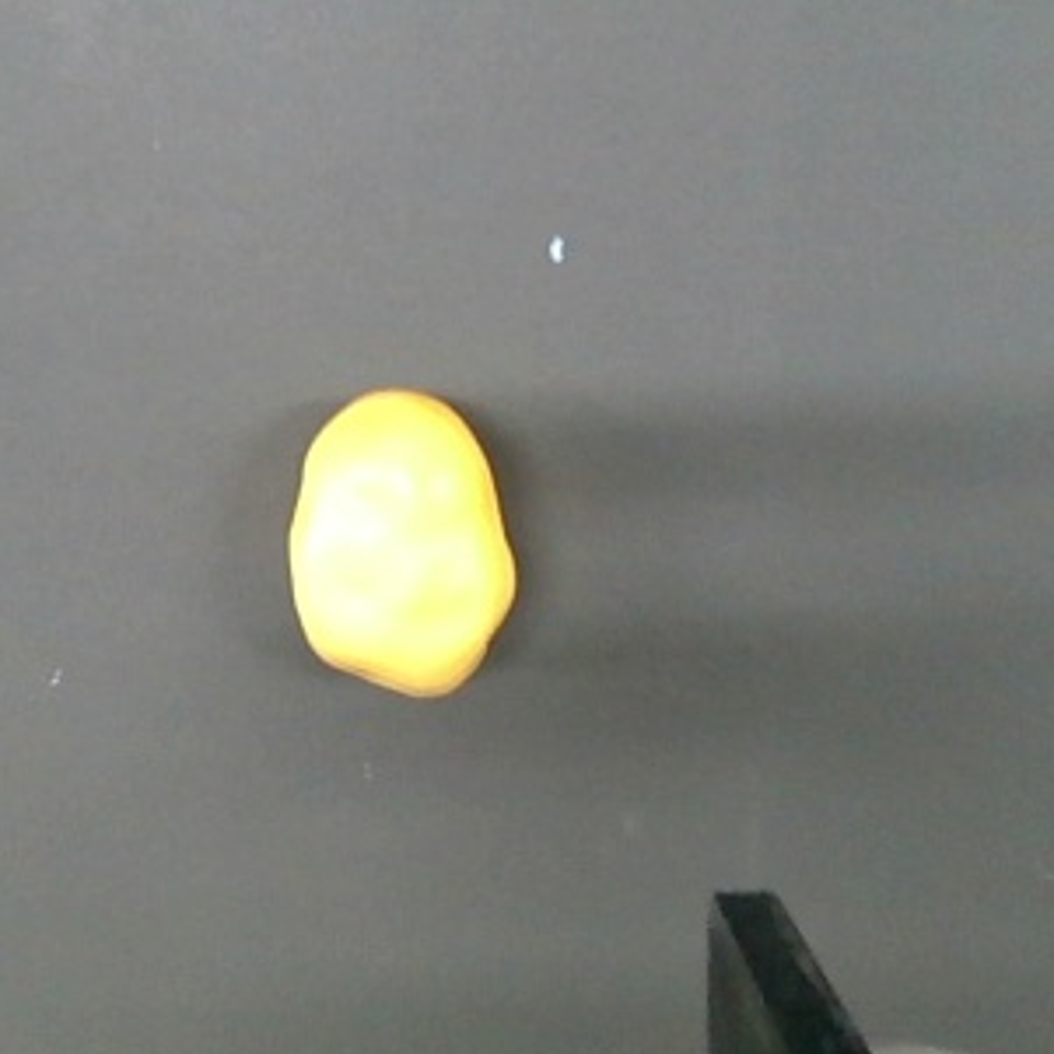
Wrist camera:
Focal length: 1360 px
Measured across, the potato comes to 0.070 meters.
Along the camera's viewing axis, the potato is 0.396 meters out.
